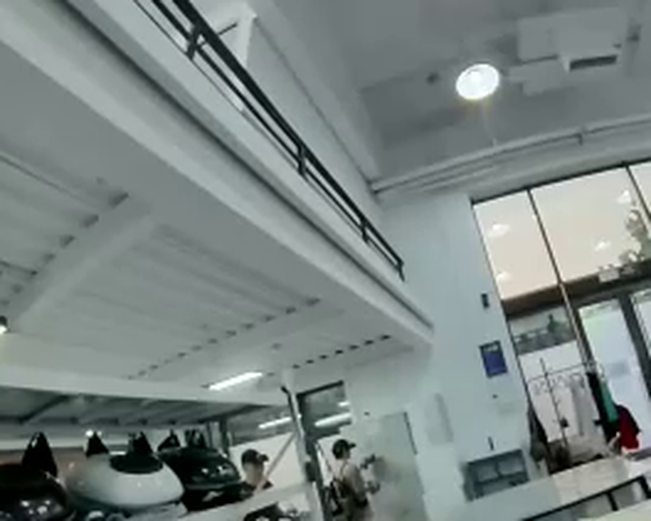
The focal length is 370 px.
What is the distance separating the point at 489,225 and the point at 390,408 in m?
3.066

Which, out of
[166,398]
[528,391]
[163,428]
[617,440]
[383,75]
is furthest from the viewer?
[383,75]

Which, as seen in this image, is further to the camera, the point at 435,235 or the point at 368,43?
the point at 435,235

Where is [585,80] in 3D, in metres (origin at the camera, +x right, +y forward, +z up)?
(2.982, 3.902, 2.521)

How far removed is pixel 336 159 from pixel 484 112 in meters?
2.399

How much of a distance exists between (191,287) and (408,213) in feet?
11.973

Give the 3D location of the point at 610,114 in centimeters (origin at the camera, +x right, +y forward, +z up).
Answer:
(394.8, 450.9, 249.8)

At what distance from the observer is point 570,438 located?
345.4 cm

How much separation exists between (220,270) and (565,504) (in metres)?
2.607

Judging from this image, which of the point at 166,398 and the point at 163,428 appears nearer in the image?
the point at 166,398

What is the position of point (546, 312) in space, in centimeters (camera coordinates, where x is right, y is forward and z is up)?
(292.9, 441.3, -61.6)

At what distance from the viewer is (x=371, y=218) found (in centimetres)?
527.3

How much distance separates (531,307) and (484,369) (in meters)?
1.134

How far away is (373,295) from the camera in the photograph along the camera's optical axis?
3.239 metres

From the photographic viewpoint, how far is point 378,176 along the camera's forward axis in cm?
563.0

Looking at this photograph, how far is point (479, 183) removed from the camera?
5.344 m

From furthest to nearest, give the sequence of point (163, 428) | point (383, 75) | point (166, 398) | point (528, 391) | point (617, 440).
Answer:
point (383, 75), point (528, 391), point (617, 440), point (163, 428), point (166, 398)

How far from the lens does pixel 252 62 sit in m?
3.365

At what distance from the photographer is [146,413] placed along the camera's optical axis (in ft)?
4.908

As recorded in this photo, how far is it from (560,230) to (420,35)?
3281 millimetres

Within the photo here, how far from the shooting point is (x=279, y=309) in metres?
3.618

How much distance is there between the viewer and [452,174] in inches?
208.32
